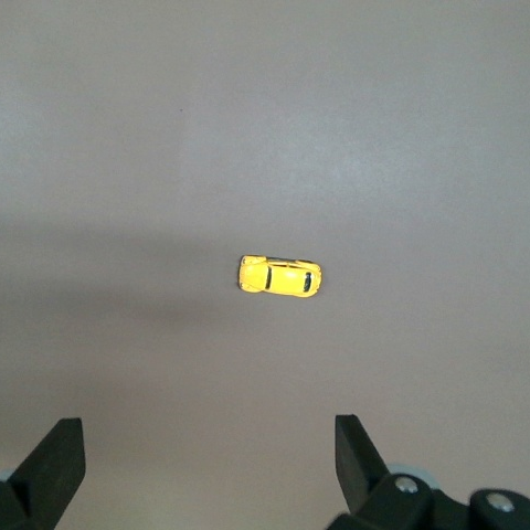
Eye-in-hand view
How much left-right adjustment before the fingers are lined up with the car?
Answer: 6.4 centimetres right
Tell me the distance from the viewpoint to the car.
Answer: 52.4 centimetres
